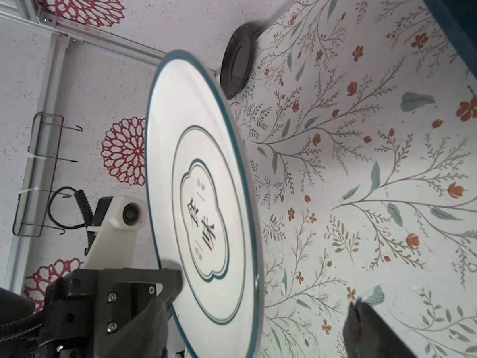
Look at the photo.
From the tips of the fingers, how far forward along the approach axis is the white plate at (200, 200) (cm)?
8.1
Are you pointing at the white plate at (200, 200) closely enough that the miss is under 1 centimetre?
No
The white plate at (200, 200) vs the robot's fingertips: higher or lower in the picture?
Higher
